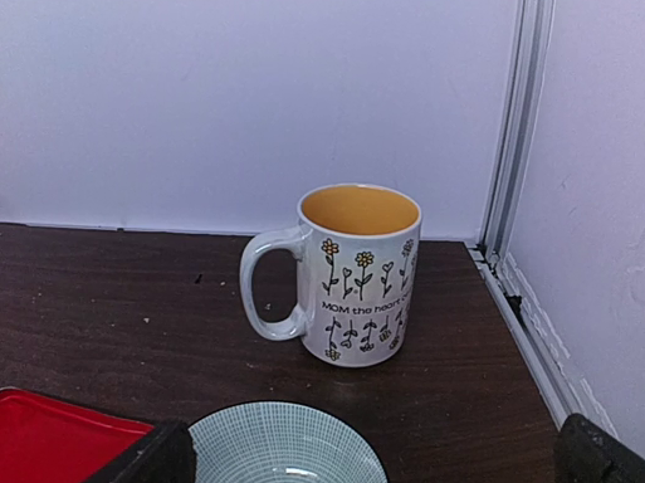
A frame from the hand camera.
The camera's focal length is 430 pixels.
### Is the grey-blue bowl near (286, 474) situated to the left of the gripper? True or false?
True.

### Within the camera frame, is the grey-blue bowl near (286, 474) situated up or down from the flowered mug?
Down.

